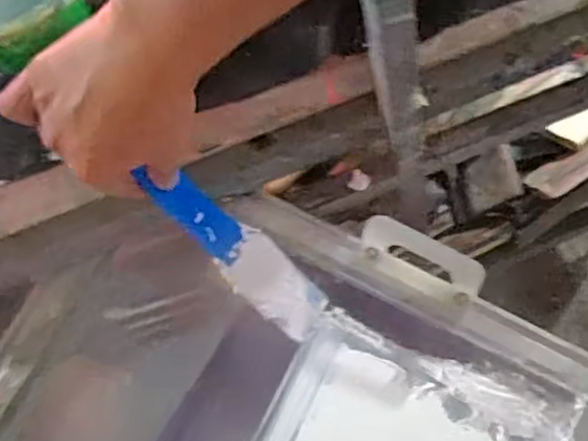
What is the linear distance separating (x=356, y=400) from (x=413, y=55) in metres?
0.311

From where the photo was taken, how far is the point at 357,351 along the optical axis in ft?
2.064

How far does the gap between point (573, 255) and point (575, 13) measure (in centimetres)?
74.7

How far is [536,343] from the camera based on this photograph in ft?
1.910

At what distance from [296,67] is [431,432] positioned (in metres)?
0.339

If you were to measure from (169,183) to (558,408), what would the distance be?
14.96 inches

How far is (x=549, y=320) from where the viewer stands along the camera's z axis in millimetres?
1196

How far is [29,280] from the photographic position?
0.681 m

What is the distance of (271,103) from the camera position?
0.606m

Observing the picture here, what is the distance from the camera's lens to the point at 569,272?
1234mm

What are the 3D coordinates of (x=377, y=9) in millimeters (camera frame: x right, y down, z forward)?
(58, -137, 470)

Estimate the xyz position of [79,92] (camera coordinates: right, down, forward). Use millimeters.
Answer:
(-109, -66, 411)

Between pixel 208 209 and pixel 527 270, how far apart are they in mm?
866

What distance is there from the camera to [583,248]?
124.8cm

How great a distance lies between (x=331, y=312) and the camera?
64.2 centimetres

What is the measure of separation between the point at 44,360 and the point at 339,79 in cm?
35.6

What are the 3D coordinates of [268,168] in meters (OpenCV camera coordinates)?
(-0.019, -0.045, 0.655)

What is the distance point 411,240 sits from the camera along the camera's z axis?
24.00 inches
